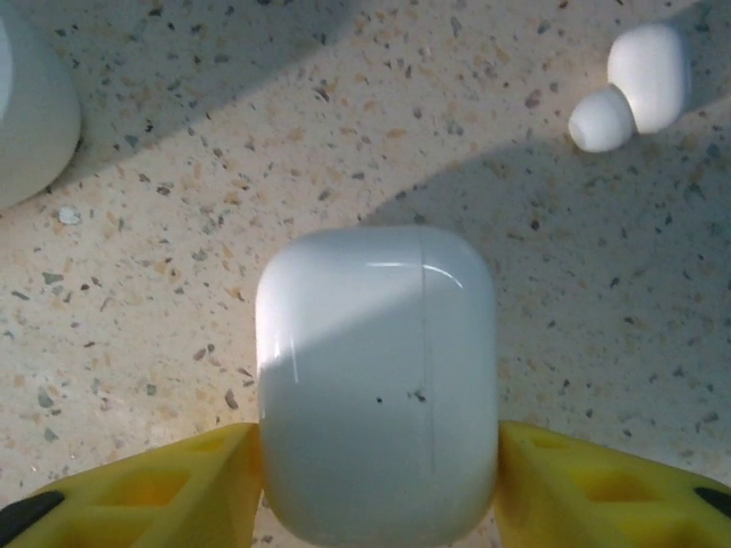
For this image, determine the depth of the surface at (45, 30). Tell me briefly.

Maybe 9.4 cm.

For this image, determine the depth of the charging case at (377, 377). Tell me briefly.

Maybe 7.5 cm.

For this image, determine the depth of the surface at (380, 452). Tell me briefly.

Maybe 7.5 cm.

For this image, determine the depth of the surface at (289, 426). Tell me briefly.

Maybe 7.7 cm.

